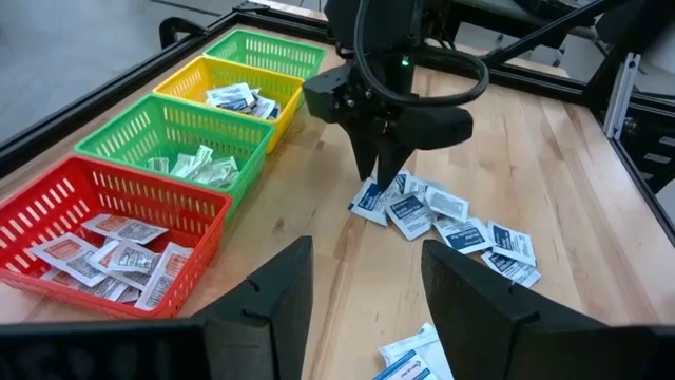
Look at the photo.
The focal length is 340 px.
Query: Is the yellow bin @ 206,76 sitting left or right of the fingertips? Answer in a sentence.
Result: Relative to the end effector, the yellow bin @ 206,76 falls on the left.
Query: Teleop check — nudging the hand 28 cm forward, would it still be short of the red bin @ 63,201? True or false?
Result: false
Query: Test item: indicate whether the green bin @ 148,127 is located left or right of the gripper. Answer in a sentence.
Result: The side of the gripper that the green bin @ 148,127 is on is the left.
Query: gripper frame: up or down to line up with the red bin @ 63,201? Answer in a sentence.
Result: In the end effector's frame, the vertical direction toward the red bin @ 63,201 is down.
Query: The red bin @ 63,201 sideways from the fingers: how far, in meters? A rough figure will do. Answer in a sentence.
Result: The left/right displacement of the red bin @ 63,201 relative to the tool tip is 0.25 m left.
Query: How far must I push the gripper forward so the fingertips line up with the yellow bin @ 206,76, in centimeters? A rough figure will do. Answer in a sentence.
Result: The approach-axis offset between the TCP and the yellow bin @ 206,76 is 40 cm.
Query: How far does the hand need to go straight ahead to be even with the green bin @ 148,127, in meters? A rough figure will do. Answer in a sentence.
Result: For the fingertips to be even with the green bin @ 148,127, the arm must advance 0.28 m.
